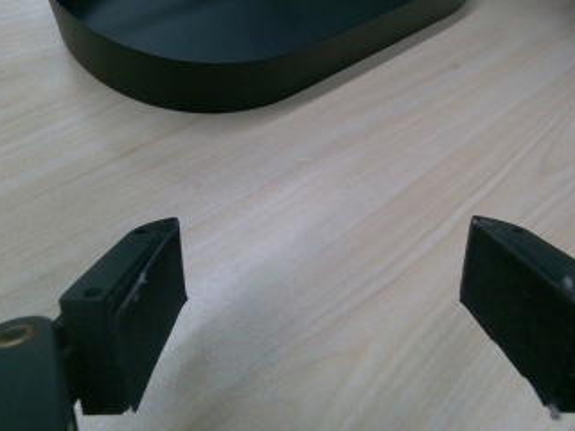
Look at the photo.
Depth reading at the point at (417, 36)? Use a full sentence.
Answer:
From the viewpoint of this photo, the point at (417, 36) is 242 millimeters away.
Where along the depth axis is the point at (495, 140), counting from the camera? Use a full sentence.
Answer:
In this image, the depth of the point at (495, 140) is roughly 208 millimeters.
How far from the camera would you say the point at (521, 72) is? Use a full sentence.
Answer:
Relative to the camera, the point at (521, 72) sits at a depth of 242 millimeters.
